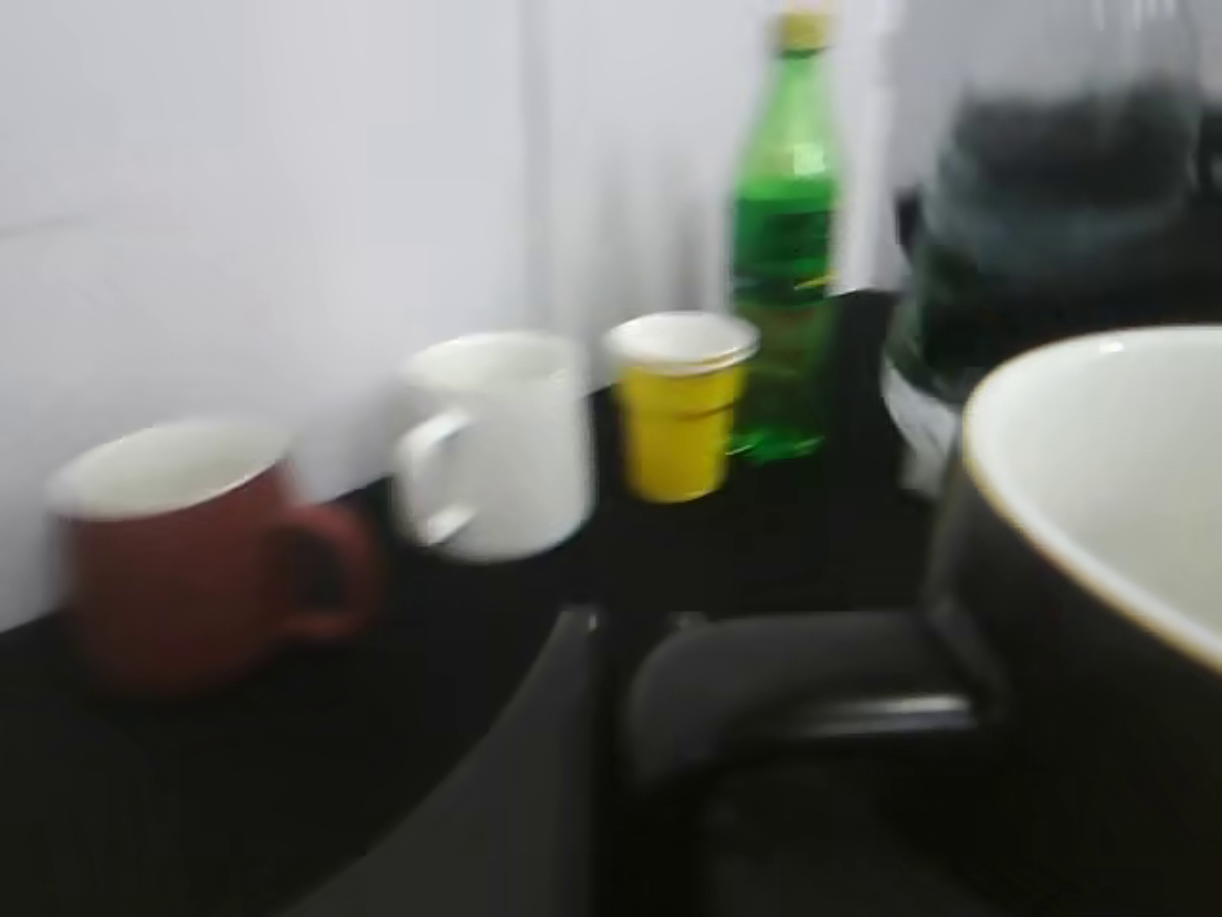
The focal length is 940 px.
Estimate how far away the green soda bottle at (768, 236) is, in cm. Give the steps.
Actual span ≈ 5.6 cm
Edge pixels: (733, 235), (831, 238)
Span in the image = √((831 − 733)² + (238 − 235)²) = 98 px
Distance = focal length × actual span / span in the image = 940 × 5.6 / 98 = 53.7 cm
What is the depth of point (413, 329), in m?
0.584
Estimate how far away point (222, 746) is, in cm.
38.1
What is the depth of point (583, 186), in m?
0.690
